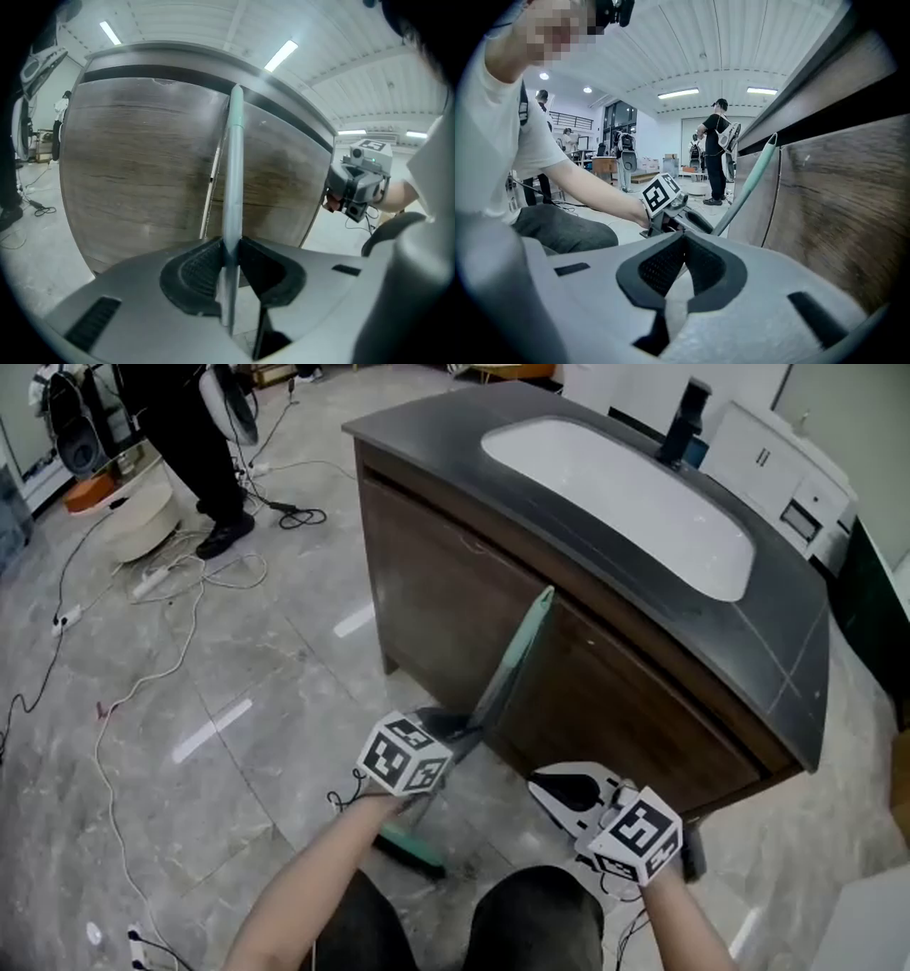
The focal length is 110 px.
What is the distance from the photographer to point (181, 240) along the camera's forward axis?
0.718 ft

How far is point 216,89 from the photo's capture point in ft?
0.554

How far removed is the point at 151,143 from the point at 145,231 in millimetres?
186

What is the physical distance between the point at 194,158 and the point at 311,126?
32.1 centimetres

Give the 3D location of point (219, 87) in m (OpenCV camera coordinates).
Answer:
(-0.021, -0.183, 0.168)

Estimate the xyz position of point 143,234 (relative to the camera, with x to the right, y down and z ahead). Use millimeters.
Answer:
(-196, 119, 188)

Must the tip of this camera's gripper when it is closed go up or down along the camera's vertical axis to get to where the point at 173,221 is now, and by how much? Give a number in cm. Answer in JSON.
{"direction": "down", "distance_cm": 3.1}

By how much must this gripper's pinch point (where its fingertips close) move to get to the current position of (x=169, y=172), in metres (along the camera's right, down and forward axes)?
(-0.119, -0.069, 0.072)

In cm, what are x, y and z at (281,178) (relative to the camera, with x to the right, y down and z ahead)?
(12.9, -0.9, 25.5)

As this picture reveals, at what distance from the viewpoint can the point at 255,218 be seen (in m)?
0.260

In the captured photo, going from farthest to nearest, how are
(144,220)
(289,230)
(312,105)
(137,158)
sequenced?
1. (289,230)
2. (312,105)
3. (144,220)
4. (137,158)

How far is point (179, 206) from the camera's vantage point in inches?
7.91

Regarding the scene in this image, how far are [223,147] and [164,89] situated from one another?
0.160m

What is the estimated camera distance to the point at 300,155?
0.259 meters

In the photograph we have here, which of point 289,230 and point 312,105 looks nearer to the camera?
point 312,105

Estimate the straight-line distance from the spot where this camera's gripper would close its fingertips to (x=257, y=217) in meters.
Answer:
0.168

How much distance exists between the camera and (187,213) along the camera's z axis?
8.24 inches

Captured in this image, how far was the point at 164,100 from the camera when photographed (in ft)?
0.484

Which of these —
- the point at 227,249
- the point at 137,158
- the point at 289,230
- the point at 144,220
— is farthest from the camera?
the point at 289,230

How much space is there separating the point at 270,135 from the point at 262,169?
0.263 feet

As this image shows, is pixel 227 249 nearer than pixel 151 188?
Yes

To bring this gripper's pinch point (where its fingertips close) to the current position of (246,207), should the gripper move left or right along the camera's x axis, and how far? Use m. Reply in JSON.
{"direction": "right", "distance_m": 0.032}

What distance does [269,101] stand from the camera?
0.649 ft

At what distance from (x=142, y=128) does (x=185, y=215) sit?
0.187m

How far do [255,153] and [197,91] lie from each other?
0.170 metres

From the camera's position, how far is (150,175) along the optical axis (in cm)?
17.2

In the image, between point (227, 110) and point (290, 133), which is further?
point (290, 133)
